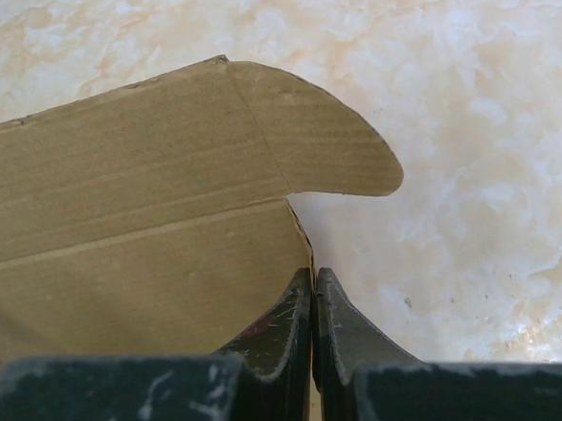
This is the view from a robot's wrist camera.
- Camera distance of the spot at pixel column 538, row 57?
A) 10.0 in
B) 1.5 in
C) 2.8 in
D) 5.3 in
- A)
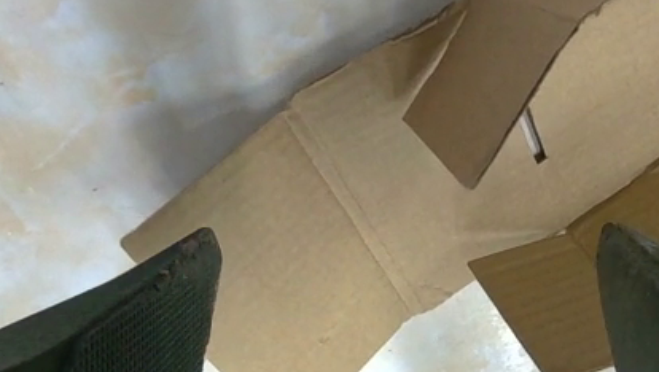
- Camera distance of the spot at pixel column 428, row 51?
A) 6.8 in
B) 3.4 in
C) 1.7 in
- A)
